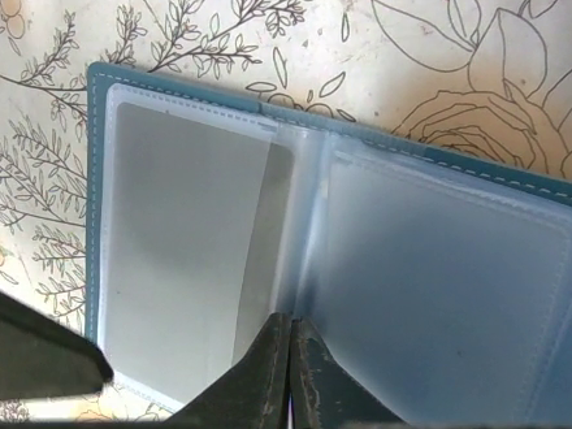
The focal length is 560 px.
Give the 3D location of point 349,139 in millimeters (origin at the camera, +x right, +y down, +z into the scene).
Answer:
(15, -17, 134)

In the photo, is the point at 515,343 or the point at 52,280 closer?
the point at 515,343

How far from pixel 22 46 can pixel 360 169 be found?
12.3 centimetres

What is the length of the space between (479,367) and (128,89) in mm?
121

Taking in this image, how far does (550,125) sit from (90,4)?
130 millimetres

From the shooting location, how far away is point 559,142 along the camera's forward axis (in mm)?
113

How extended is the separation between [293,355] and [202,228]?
58 mm

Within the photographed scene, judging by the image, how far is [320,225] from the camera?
14.1 cm

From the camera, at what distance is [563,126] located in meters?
0.11

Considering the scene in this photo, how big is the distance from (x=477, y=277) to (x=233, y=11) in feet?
0.29

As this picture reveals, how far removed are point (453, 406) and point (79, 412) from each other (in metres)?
0.15

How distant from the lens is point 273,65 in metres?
0.14

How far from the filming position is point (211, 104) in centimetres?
15.2

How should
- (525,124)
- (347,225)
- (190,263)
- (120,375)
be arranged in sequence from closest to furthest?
(525,124) → (347,225) → (190,263) → (120,375)

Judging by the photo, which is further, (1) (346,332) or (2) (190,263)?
(2) (190,263)

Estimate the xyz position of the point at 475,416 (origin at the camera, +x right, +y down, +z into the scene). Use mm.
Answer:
(46, 49, 131)

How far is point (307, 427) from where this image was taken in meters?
0.07

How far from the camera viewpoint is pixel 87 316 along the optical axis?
0.633ft

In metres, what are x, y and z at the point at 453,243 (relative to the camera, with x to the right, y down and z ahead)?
(0.038, 0.007, 0.126)

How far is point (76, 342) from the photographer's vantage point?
11.9 centimetres

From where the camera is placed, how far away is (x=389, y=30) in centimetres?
12.6

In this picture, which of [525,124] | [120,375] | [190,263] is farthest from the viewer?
[120,375]

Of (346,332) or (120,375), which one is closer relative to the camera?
(346,332)
